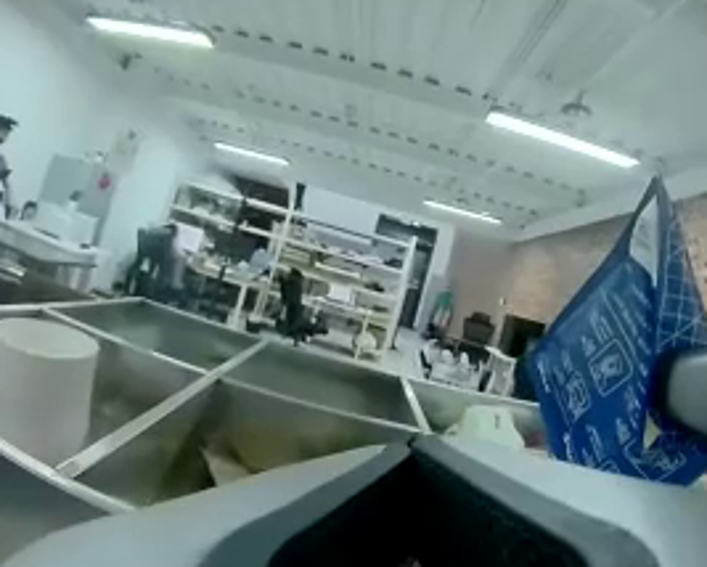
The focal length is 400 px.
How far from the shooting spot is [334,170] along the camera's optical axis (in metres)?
4.123

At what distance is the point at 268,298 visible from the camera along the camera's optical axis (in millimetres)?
4298

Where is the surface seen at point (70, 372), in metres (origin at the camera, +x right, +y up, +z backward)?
(-0.190, -0.064, -0.244)

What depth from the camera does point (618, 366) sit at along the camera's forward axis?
0.121 metres

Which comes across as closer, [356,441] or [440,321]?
[356,441]

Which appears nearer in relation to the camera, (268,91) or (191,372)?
(191,372)

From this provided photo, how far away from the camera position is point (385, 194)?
4108 mm

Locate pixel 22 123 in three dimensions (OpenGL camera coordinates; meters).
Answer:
(-2.898, 1.265, -2.764)

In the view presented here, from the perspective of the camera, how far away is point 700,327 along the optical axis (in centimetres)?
9.8

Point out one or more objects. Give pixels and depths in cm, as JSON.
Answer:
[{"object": "blue packet", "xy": [618, 351], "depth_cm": 12.2}]

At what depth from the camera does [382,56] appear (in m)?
2.707

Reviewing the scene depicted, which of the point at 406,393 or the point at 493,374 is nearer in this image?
the point at 406,393

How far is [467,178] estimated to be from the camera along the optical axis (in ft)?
12.542

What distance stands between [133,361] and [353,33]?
9.319ft

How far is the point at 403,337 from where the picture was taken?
172.66 inches

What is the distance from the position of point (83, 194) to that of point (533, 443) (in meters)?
4.071

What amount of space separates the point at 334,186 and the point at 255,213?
2.964 feet

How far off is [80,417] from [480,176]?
13.162 feet
